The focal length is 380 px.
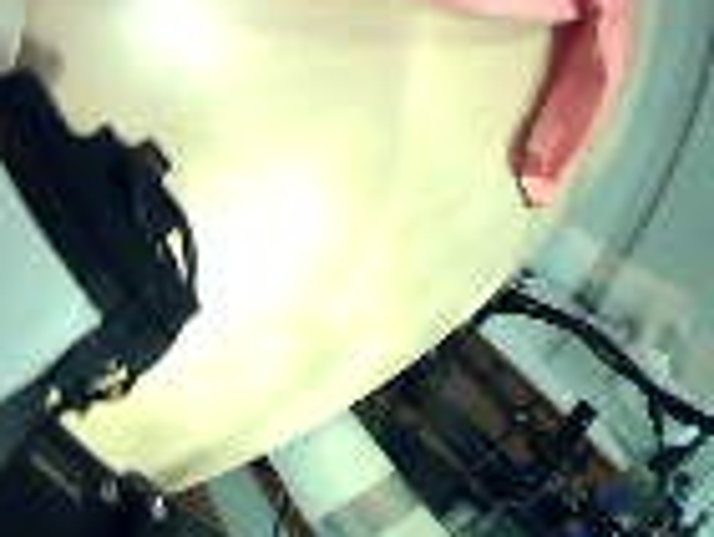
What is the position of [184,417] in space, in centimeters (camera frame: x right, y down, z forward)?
(-7.7, 8.0, 18.6)

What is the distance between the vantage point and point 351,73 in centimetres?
10.3

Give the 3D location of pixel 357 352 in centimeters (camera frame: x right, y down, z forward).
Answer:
(0.2, 5.4, 26.7)

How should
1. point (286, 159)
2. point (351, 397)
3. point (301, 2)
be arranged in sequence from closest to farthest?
point (301, 2)
point (286, 159)
point (351, 397)

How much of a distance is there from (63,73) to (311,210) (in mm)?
91

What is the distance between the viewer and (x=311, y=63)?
9.1 centimetres

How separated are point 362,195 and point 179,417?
138 millimetres

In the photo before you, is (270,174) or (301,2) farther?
(270,174)

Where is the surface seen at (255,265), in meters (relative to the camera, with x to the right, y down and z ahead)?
(-0.034, 0.000, 0.132)

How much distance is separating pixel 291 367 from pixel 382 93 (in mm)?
150

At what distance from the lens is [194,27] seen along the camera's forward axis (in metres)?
0.06

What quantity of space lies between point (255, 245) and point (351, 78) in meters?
0.06

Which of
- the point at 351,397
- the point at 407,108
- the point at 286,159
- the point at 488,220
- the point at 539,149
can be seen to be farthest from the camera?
the point at 351,397

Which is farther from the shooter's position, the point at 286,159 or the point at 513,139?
the point at 513,139

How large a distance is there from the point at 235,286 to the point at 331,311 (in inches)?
2.80

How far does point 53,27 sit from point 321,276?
0.14 m

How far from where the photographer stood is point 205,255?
4.41 inches

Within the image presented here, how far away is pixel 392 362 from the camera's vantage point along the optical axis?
352mm

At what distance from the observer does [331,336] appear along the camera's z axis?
0.22m

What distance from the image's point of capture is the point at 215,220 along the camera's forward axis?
0.10 m

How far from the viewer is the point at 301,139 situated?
0.11m

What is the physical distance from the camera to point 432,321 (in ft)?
1.14
